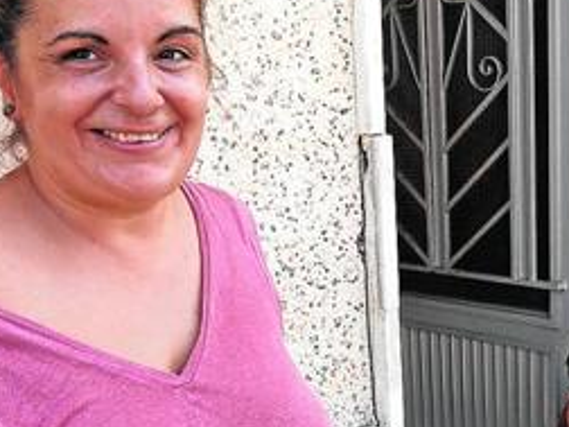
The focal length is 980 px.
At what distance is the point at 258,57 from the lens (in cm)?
205

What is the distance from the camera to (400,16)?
3.61 meters

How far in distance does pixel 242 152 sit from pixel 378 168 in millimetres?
326

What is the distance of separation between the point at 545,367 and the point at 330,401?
1.36 metres

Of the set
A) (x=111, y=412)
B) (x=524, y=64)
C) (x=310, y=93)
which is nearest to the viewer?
(x=111, y=412)

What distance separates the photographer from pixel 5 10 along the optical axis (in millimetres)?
1181

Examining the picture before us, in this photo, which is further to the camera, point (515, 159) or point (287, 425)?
point (515, 159)

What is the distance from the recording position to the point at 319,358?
2.21m

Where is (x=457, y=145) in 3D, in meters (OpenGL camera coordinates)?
(0.62, 0.25, -3.51)

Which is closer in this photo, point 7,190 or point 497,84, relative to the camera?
point 7,190

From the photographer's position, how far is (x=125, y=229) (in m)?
1.27

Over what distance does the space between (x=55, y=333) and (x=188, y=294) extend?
0.72ft

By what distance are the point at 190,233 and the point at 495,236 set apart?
221cm

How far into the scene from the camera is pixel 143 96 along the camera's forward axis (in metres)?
1.17

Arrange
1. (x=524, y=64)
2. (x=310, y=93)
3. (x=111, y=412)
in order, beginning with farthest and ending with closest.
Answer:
(x=524, y=64)
(x=310, y=93)
(x=111, y=412)

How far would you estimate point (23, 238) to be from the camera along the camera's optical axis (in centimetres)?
119

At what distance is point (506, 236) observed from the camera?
133 inches

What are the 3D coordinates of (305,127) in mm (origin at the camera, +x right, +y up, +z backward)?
(49, 183, -2133)

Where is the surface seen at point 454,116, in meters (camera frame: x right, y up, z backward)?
(0.61, 0.35, -3.49)

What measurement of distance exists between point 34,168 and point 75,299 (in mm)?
171

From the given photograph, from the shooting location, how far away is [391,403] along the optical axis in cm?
227

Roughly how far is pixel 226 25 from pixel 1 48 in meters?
0.85

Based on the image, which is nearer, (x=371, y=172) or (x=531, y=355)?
(x=371, y=172)
